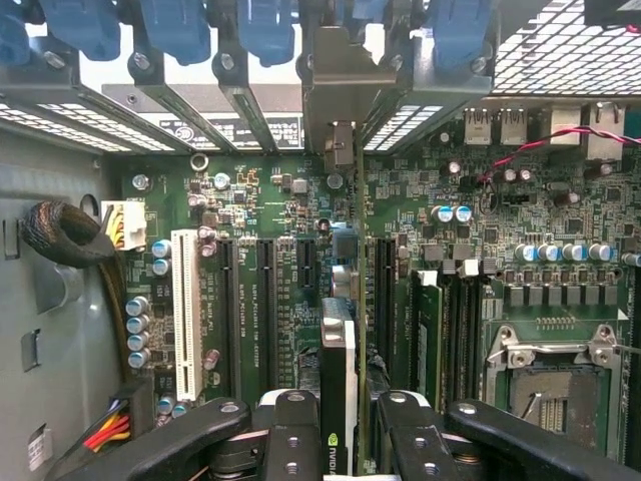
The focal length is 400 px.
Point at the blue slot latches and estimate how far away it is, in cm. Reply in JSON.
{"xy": [266, 24], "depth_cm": 8.3}
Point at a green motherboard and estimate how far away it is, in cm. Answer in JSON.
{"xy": [270, 200], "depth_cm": 20.5}
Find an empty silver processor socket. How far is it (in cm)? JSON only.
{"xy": [545, 377], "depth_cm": 21.4}
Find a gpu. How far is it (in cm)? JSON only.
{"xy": [340, 381], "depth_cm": 12.6}
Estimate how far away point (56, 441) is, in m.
0.16
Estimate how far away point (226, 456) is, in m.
0.09
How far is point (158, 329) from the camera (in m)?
0.21
